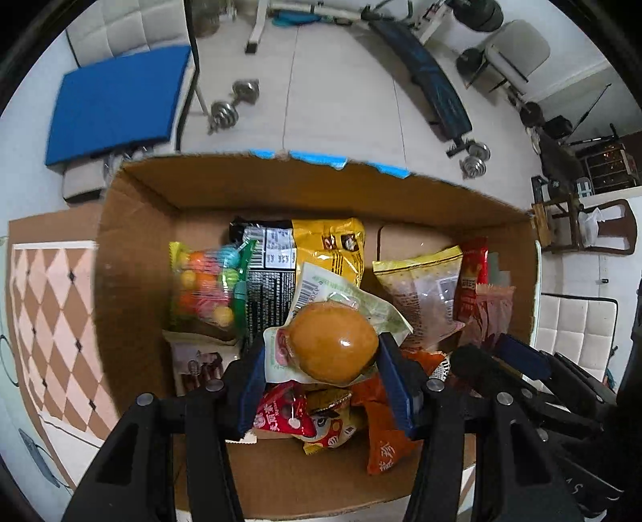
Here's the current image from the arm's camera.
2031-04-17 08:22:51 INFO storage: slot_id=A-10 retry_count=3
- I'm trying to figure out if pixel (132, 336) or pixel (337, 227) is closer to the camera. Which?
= pixel (132, 336)
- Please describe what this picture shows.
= A black gripper with blue-tipped fingers reaches into an open cardboard box of packaged items, with chairs and exercise equipment in the room around it.
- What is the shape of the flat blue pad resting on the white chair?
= The blue pad is rectangular.
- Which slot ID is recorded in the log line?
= Slot A-10
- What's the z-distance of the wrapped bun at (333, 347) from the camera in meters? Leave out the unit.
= 0.096
